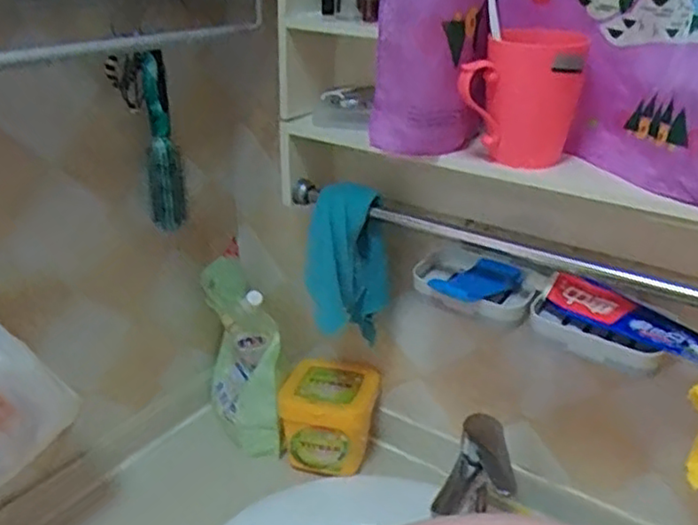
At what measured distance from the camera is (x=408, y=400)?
90.0 cm

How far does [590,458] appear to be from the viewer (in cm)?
80.4

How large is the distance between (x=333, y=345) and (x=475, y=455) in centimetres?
31.9

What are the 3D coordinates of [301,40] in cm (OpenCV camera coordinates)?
(-5.0, -23.2, 70.3)

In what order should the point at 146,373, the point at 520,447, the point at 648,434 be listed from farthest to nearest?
the point at 146,373 > the point at 520,447 > the point at 648,434

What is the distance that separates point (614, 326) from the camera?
636mm

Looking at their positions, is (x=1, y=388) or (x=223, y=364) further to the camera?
(x=223, y=364)

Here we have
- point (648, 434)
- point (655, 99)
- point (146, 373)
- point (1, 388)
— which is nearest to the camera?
point (655, 99)

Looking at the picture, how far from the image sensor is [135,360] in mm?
907

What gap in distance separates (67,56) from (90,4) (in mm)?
127

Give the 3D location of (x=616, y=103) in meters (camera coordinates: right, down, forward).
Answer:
(0.242, -0.144, 0.609)

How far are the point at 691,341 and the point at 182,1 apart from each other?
0.626 metres

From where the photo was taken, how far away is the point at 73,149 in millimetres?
756

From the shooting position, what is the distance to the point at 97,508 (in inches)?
33.89

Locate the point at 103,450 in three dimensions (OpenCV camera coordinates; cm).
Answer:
(-31.8, 24.4, 87.0)

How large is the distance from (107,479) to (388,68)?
632 millimetres

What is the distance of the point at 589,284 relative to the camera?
2.128 ft

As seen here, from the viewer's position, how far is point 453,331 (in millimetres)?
842

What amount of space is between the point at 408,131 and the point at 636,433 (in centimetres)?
42.4

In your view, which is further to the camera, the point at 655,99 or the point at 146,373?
the point at 146,373

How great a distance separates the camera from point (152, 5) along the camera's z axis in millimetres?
714

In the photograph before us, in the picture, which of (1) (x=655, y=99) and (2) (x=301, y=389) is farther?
(2) (x=301, y=389)

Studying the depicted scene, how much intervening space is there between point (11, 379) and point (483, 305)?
46.0 centimetres
